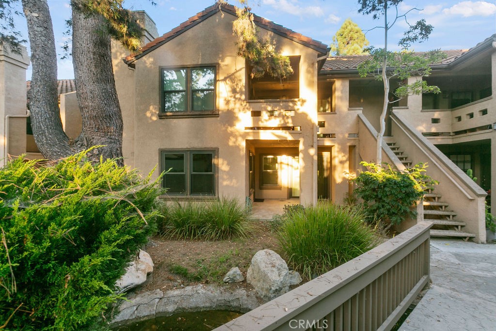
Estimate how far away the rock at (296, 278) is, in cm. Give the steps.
Edge pixels: (293, 270), (293, 285)
Actual span ~ 26.6 cm
Apparent span = 285 - 270 = 15 px
Focal length ~ 240 px
Depth = focal length * actual span / apparent span = 240 * 26.6 / 15 = 425.6 cm
